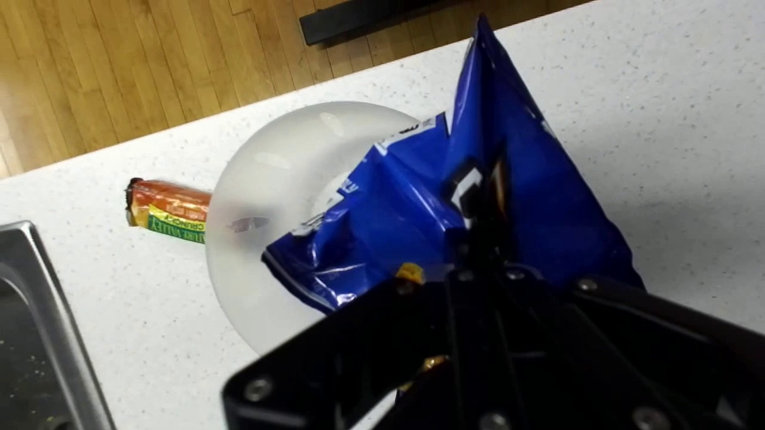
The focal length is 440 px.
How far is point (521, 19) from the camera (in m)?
1.143
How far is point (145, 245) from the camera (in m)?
0.409
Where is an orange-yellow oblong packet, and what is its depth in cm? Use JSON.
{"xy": [170, 209], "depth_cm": 37.1}
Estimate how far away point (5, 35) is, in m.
1.332
